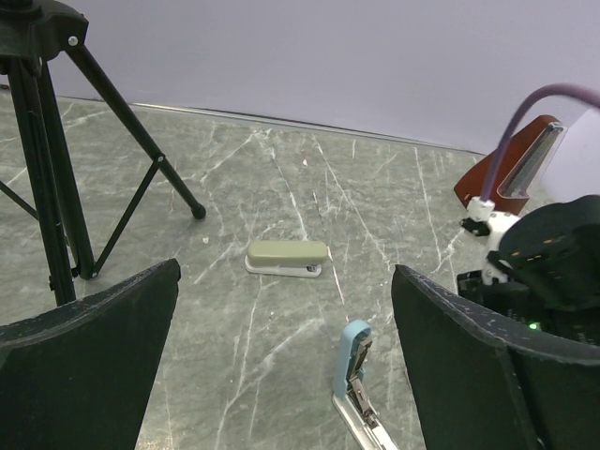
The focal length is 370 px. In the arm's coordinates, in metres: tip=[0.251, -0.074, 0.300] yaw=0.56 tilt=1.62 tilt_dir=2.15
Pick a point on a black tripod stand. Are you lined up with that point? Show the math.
Black tripod stand: at (38, 28)
Going straight down, the gripper lands at: (205, 436)
Offset right in the image ≈ -0.151 m
Offset up in the image ≈ 0.134 m
Image right, in the arm's axes = (cos(yaw), sin(yaw)) = (cos(0.56), sin(0.56)) = (0.847, 0.531)
Image up, in the arm's axes = (-sin(yaw), cos(yaw)) = (-0.531, 0.847)
Move = offset right * image right + offset up * image up = -0.151 * (0.847, 0.531) + 0.134 * (-0.531, 0.847) = (-0.199, 0.033) m
New position = tip + move = (0.251, -0.074) + (-0.199, 0.033) = (0.052, -0.041) m
Distance to move = sqrt((-0.199)^2 + 0.033^2) = 0.202 m
Lined up (within 0.02 m)? 0.202 >= 0.02, so no
